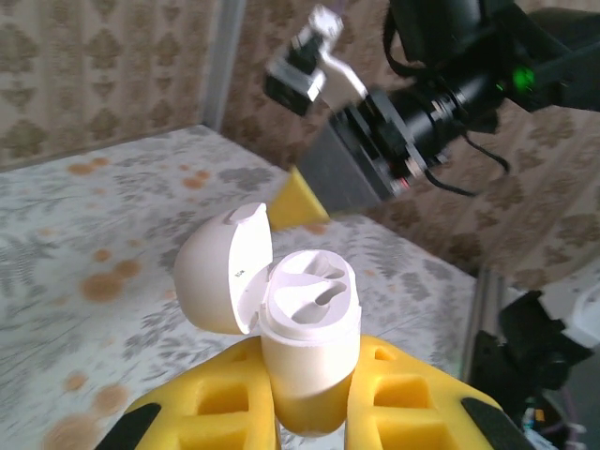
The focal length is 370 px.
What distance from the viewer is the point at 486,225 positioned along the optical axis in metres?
0.723

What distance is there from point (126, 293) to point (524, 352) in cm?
47.2

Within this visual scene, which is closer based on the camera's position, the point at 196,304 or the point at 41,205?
the point at 196,304

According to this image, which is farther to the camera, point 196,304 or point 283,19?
point 283,19

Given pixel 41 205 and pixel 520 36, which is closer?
pixel 520 36

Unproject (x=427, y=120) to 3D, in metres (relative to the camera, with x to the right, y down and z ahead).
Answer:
(0.085, -0.072, 0.251)

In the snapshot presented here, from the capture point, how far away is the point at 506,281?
0.739 meters

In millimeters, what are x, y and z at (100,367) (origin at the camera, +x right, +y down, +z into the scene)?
(-202, 141, 361)

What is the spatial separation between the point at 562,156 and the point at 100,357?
74.3cm

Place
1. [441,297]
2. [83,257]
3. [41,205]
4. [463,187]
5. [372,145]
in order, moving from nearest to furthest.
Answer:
[372,145]
[83,257]
[41,205]
[441,297]
[463,187]

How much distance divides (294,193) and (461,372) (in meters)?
0.431

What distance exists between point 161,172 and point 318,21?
1.671ft

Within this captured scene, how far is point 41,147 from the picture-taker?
0.610 m

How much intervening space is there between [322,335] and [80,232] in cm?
52.5

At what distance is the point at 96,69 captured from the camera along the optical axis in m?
0.624

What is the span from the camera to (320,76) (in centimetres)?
25.2

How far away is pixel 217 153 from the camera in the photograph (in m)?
0.794

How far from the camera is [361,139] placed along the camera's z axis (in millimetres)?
227

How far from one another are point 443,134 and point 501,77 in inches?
2.42

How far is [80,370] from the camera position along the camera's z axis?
1.154 ft

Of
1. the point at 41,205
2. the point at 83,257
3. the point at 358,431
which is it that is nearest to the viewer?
the point at 358,431

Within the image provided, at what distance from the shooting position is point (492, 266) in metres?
0.749

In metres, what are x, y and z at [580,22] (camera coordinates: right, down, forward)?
(0.175, -0.128, 0.229)
